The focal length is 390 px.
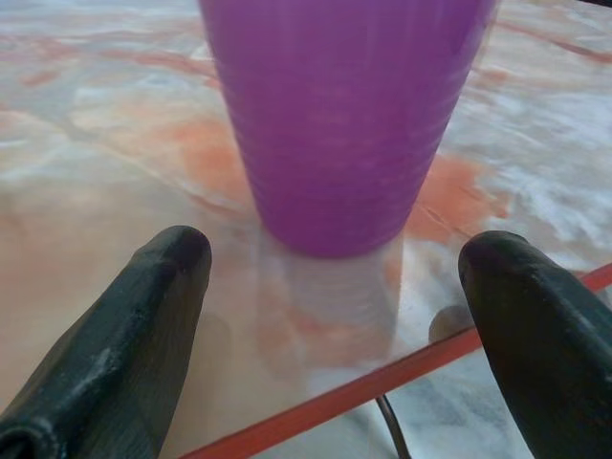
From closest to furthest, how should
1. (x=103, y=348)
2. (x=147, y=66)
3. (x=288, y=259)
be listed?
(x=103, y=348) < (x=288, y=259) < (x=147, y=66)

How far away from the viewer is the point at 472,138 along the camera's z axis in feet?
0.619

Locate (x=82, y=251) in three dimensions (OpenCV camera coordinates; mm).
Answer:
(-79, 9, 133)

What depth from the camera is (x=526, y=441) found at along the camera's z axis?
2.80 inches

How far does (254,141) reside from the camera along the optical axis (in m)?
0.100

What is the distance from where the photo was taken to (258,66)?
0.089 m

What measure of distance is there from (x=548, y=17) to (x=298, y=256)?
38.6 centimetres

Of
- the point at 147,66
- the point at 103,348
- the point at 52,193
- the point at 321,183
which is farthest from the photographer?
the point at 147,66

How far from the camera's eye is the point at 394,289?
0.120m

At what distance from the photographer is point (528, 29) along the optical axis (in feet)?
1.103

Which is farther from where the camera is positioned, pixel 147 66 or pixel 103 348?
pixel 147 66

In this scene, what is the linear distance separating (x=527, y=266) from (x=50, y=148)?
0.204 metres

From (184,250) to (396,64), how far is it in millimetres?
60

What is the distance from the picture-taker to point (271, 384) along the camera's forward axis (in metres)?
0.097

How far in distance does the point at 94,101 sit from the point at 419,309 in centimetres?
21.1

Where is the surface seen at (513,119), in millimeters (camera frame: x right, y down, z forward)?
(105, -55, 205)

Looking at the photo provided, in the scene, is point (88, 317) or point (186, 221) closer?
point (88, 317)

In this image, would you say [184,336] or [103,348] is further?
[184,336]

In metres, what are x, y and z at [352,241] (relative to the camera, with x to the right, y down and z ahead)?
(0.012, 0.005, 0.120)

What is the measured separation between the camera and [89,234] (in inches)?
5.48

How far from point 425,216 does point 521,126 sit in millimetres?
97

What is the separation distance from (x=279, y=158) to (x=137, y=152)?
11.1cm

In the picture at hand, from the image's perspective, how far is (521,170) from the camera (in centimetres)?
16.8
